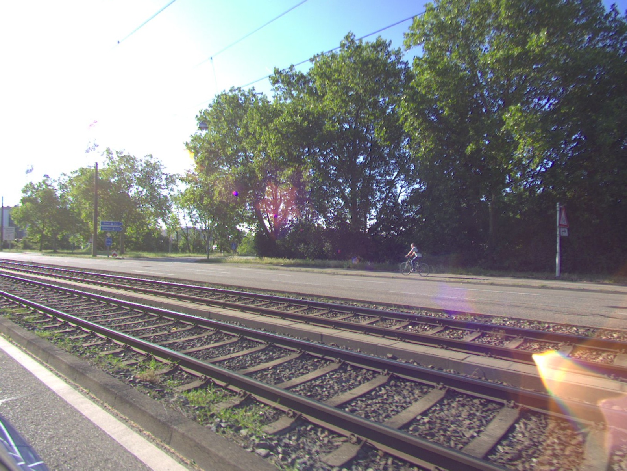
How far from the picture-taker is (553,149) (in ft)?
59.8

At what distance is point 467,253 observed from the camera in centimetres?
2525

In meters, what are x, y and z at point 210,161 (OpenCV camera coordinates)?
(-9.67, -6.76, 37.06)

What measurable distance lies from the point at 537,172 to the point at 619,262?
19.5ft

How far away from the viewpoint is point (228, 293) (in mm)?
11637

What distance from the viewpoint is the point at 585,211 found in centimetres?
2017

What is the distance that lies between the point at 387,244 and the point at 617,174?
15119mm

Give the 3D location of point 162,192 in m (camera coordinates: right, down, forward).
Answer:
(-21.51, -5.99, 56.19)

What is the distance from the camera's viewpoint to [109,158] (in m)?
53.4

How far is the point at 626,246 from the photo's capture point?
19083 millimetres

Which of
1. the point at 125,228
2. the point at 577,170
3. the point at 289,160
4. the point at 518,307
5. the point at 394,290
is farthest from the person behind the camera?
the point at 125,228

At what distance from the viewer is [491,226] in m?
27.9

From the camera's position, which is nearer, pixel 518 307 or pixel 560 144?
pixel 518 307

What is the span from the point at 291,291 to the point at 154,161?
160ft

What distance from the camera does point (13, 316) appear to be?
27.5 feet

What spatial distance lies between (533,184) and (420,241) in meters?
8.60

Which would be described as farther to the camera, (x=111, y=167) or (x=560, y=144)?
(x=111, y=167)

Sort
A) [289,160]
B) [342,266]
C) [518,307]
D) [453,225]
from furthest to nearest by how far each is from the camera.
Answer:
[289,160], [342,266], [453,225], [518,307]

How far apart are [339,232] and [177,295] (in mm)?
21342

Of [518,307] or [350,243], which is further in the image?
[350,243]

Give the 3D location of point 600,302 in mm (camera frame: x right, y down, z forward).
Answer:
(8534, 1939, 11628)

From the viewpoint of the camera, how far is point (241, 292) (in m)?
12.4

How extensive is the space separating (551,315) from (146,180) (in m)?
54.1
